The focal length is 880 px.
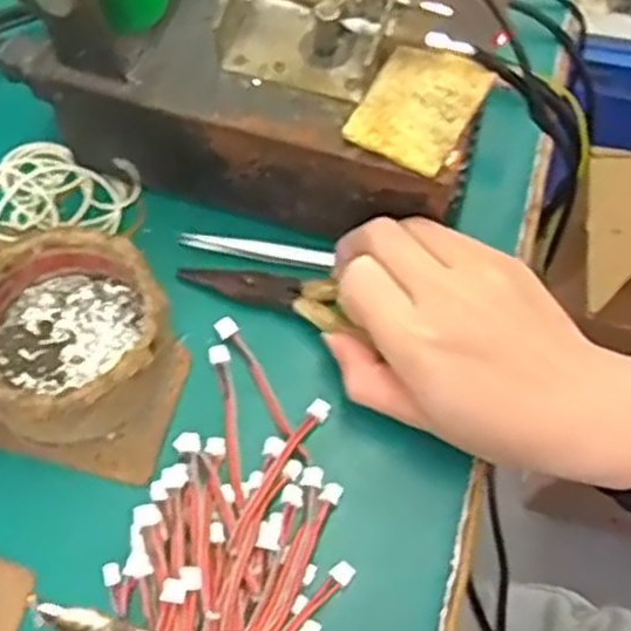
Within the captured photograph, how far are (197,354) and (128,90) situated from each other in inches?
4.55

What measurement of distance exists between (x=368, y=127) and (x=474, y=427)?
12.5 centimetres

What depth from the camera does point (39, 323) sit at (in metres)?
0.39

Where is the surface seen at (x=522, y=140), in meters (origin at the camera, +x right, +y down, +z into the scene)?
(0.102, -0.086, 0.441)

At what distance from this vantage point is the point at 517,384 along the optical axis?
0.33 metres

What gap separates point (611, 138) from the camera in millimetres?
1014

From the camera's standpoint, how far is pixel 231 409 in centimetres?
37.5

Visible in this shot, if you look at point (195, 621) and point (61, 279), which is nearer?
point (195, 621)

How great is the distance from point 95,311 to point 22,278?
3.6 centimetres

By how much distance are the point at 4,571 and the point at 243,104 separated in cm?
21.0

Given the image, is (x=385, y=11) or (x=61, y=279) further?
(x=61, y=279)

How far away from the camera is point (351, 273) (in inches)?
13.68

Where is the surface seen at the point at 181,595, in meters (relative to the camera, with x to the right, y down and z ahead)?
(-0.049, 0.103, 0.323)

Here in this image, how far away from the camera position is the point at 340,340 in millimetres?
366

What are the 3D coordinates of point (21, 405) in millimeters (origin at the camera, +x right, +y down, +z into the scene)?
(-113, 34, 335)

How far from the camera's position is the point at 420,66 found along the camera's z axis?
367 mm

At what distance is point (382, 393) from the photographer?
0.35 m

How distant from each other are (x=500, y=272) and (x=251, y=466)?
0.13 metres

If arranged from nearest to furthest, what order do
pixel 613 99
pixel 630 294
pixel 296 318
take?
pixel 296 318, pixel 630 294, pixel 613 99

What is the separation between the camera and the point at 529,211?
0.43m

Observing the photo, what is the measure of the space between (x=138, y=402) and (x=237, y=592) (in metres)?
0.09

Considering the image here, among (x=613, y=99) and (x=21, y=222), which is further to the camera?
(x=613, y=99)

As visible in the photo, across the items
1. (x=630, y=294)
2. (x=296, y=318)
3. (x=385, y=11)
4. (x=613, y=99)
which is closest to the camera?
(x=385, y=11)
